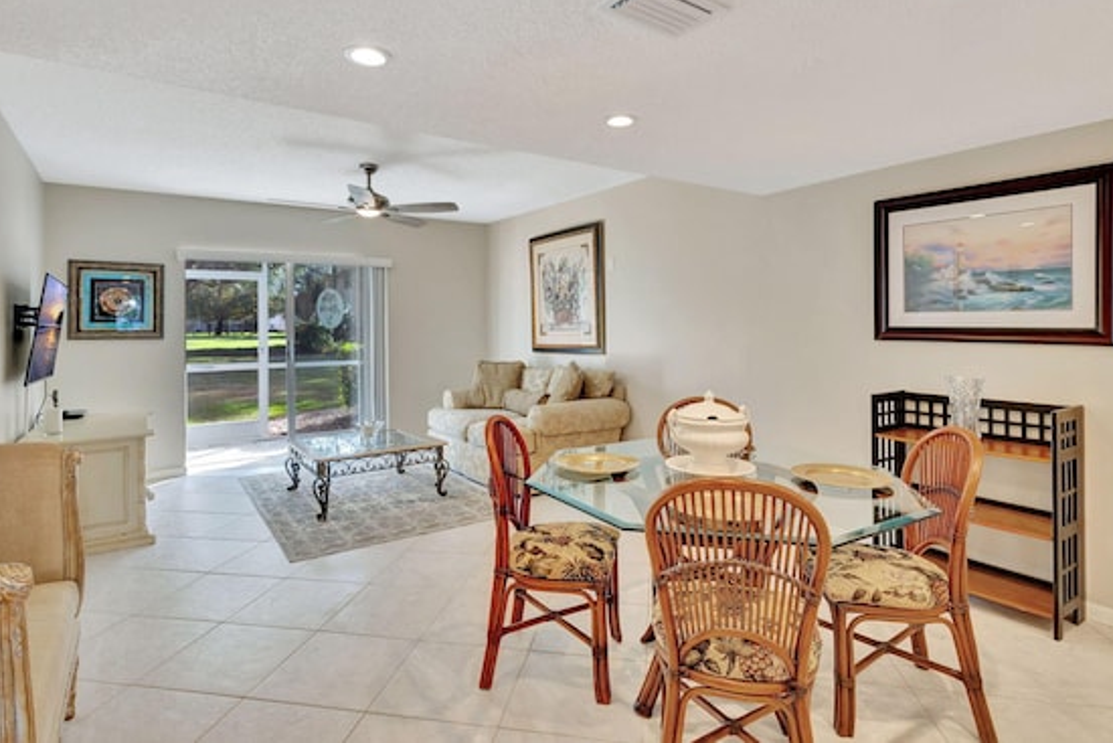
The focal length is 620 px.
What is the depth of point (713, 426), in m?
2.146
